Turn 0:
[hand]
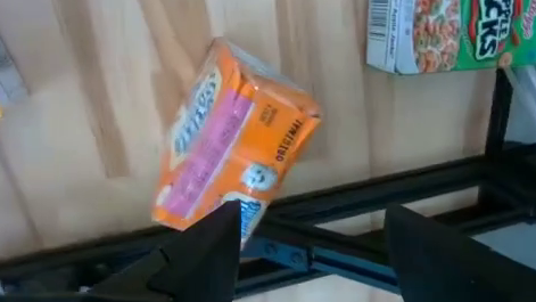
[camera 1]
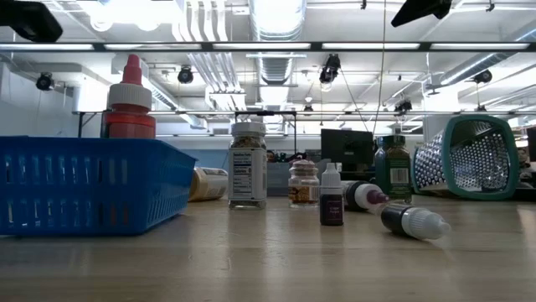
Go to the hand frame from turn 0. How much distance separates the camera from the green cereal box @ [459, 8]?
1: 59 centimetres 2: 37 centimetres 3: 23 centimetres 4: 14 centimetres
3: 23 centimetres
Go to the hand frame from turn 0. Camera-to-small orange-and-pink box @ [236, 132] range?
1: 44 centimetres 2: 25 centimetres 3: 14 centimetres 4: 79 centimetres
3: 14 centimetres
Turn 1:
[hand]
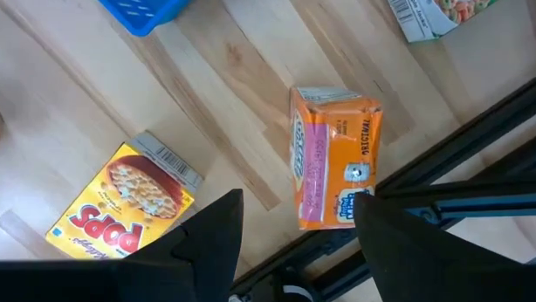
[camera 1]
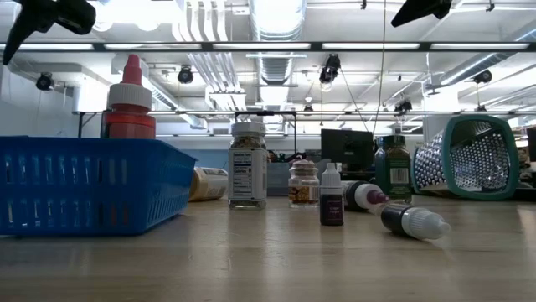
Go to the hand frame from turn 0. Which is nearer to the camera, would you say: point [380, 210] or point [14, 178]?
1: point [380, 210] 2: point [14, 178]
2: point [14, 178]
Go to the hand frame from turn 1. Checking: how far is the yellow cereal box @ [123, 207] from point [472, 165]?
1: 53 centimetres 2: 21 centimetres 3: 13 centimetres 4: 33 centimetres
4: 33 centimetres
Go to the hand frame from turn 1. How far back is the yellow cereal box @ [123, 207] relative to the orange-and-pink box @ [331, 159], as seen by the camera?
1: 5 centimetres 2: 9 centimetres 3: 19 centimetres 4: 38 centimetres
2: 9 centimetres
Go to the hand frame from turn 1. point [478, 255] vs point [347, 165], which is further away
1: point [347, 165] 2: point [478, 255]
1: point [347, 165]
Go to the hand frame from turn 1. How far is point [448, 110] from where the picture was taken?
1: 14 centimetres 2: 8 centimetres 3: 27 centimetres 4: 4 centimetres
3: 27 centimetres
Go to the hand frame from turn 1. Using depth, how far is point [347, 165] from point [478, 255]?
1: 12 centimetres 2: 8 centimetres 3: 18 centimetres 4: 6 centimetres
2: 8 centimetres
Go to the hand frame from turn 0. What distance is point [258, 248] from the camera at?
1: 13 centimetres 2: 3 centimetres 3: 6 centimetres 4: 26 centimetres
4: 26 centimetres
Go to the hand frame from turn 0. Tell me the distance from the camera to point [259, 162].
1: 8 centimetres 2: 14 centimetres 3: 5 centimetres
2: 14 centimetres
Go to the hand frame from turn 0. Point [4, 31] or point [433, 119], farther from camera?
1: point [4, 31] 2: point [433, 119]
2: point [433, 119]
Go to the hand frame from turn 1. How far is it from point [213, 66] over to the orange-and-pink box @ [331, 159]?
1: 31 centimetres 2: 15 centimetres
2: 15 centimetres
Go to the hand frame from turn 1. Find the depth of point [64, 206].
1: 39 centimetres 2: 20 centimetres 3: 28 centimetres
3: 28 centimetres
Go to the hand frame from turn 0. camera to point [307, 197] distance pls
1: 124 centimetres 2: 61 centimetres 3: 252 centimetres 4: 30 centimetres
4: 30 centimetres
